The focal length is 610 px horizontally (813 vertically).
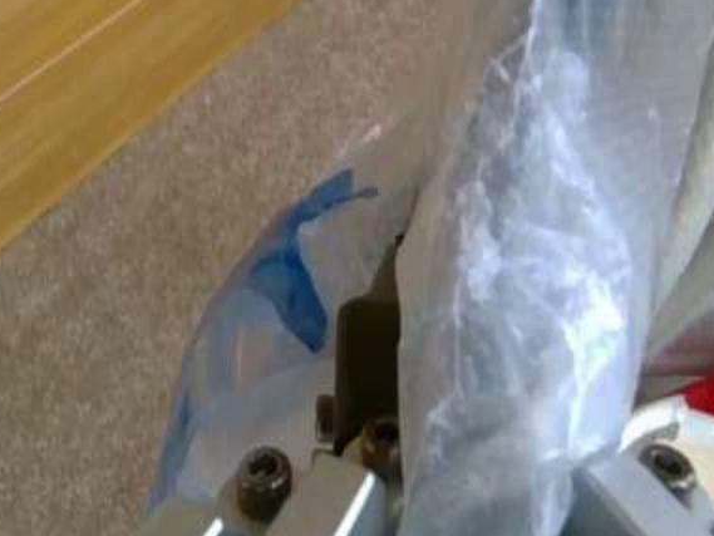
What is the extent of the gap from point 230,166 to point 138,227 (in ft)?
0.264

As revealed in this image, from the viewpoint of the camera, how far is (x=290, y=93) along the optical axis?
530 mm

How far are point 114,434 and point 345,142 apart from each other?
0.258 meters

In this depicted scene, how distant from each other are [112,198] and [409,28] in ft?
1.013

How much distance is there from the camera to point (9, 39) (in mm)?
371

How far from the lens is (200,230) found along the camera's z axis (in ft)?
1.513

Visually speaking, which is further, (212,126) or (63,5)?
(212,126)

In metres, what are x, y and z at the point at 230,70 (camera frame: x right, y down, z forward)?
(-0.107, -0.125, 0.521)

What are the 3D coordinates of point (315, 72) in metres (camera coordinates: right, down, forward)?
(-0.037, -0.131, 0.548)

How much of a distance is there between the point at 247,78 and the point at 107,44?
0.139m

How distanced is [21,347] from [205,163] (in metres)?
0.165

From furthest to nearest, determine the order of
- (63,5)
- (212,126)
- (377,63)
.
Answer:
(377,63)
(212,126)
(63,5)

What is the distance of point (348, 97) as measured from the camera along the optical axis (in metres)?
0.548

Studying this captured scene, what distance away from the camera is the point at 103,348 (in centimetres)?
41.2

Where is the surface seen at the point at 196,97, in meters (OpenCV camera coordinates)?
(-0.131, -0.105, 0.503)

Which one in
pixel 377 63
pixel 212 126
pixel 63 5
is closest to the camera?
pixel 63 5

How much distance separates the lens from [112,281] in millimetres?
431

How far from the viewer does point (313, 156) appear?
51.3 cm

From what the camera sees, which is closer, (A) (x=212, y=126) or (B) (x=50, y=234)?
(B) (x=50, y=234)

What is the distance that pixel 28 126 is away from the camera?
38.4 centimetres

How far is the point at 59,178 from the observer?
0.431m

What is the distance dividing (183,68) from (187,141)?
0.042 metres
